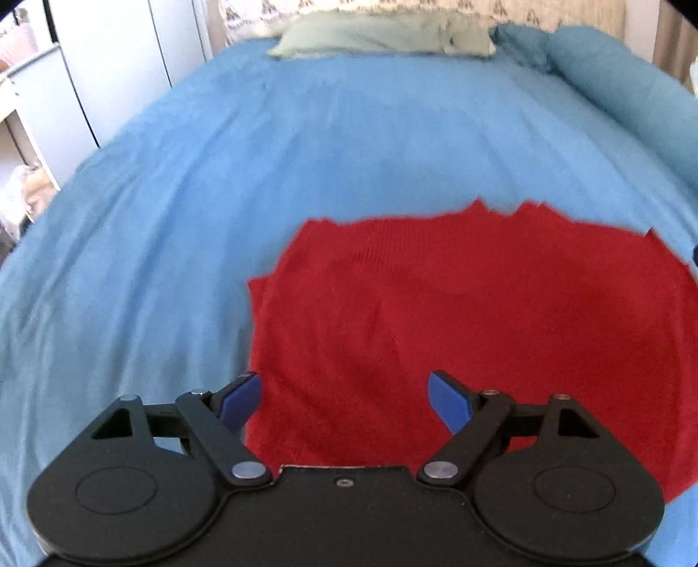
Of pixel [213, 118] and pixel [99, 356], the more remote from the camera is pixel [213, 118].
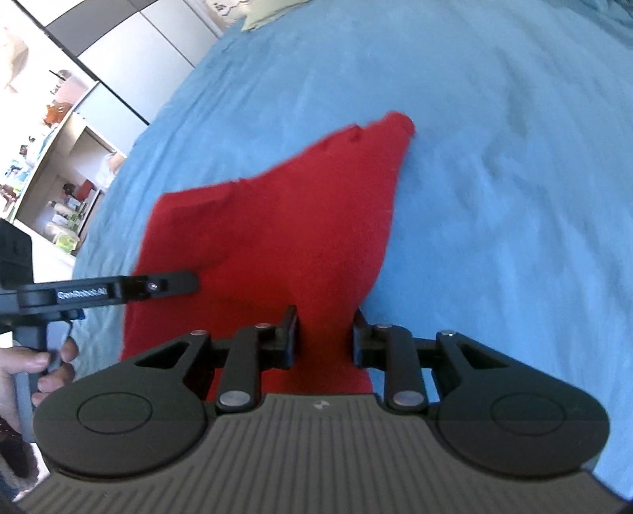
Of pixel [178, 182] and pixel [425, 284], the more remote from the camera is pixel [178, 182].
